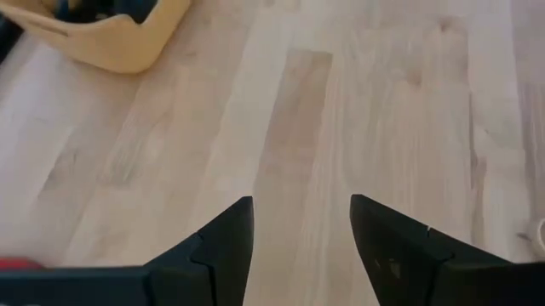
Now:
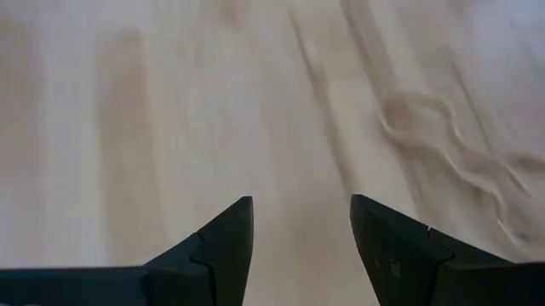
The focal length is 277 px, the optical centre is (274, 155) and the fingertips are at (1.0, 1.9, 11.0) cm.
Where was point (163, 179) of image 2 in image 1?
[312, 192]
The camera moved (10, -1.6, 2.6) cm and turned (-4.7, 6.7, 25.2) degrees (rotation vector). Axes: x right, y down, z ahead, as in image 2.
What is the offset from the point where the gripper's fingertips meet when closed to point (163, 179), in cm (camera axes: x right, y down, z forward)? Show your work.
Same point in image 1: (312, 192)
Lens distortion: small
Corrected for the turn = (312, 192) rotated by (4.7, -6.7, -25.2) degrees = (287, 157)
Disparity in x = 287 - 163 = 124 px
Pixels from centre = 287 - 274 = 13 px
Depth = (focal length * move right - pixels from centre * move ahead) / disparity = (277 * 10 - 13 * 2.6) / 124 = (2770 - 33.8) / 124 = 2736.2 / 124 = 22.1 cm
Right of the camera = (x - centre x) * depth / focal length = (163 - 274) * 22.1 / 277 = -8.9 cm
Down from the camera = (y - centre y) * depth / focal length = (179 - 155) * 22.1 / 277 = 1.9 cm
Offset = (right, down, depth) - fingertips = (-8.9, 1.9, 22.1) - (1.0, 1.9, 11.0) = (-9.9, 0.0, 11.1) cm
Between the fingers? no
